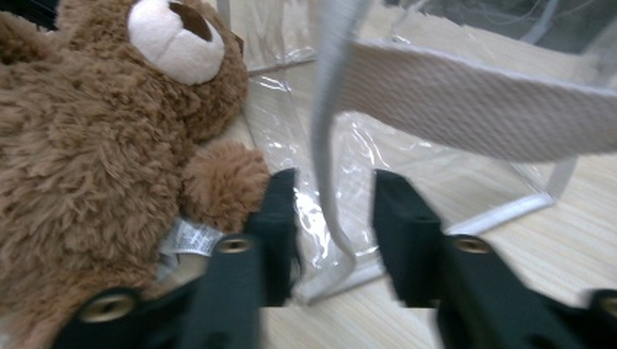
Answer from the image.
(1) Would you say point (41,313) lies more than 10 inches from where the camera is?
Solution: Nope.
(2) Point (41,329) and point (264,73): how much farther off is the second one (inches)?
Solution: 7.9 inches.
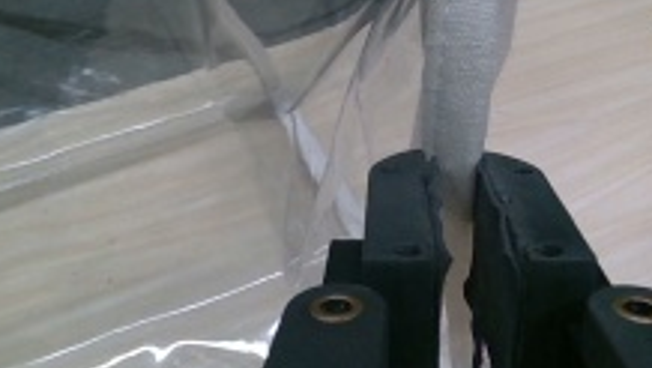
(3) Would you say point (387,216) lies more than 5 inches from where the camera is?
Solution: Nope.
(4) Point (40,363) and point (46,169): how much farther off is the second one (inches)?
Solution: 2.4 inches.
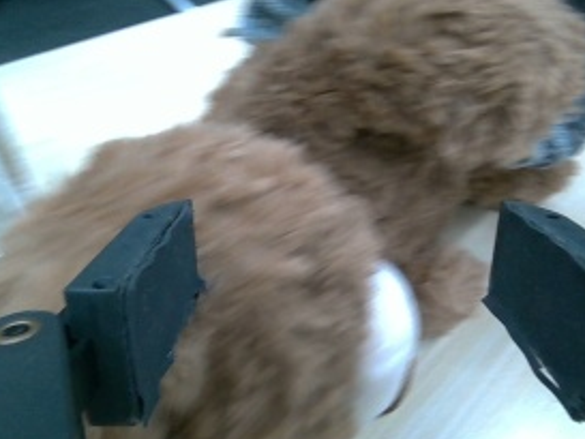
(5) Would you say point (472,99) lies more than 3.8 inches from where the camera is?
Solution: Yep.
